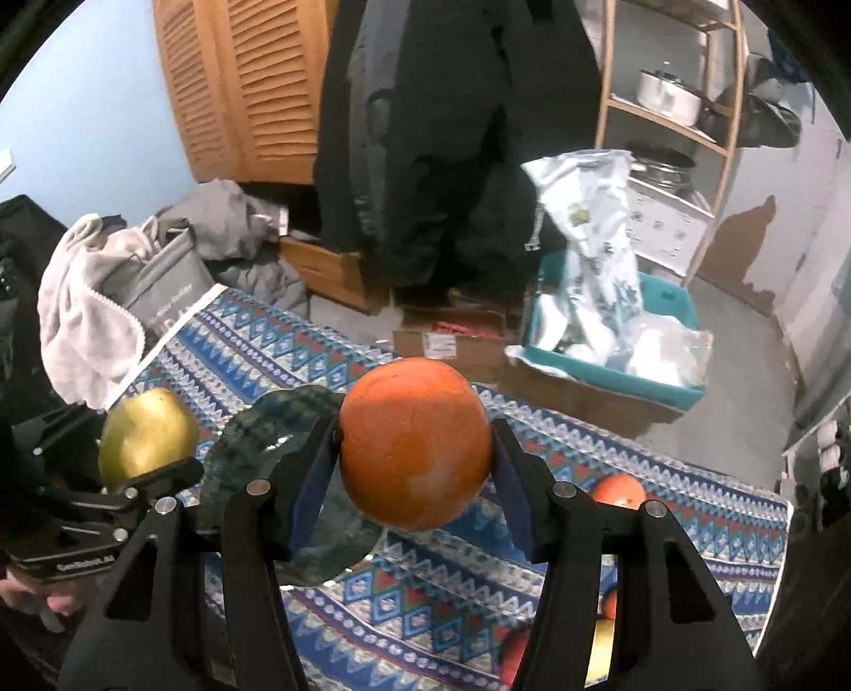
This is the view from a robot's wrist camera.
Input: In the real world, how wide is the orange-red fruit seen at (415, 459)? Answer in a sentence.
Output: For the orange-red fruit seen at (415, 459), the width is 4.9 cm.
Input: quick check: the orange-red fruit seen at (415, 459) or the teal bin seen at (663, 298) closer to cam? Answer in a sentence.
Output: Of the orange-red fruit seen at (415, 459) and the teal bin seen at (663, 298), the one in front from the camera's view is the orange-red fruit.
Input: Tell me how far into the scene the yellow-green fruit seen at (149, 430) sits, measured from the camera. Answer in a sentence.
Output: The yellow-green fruit seen at (149, 430) sits 13.1 cm from the camera.
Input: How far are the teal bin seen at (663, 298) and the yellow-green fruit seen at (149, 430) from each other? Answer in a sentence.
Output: Taking depth into account, the teal bin seen at (663, 298) and the yellow-green fruit seen at (149, 430) are 80.8 cm apart.
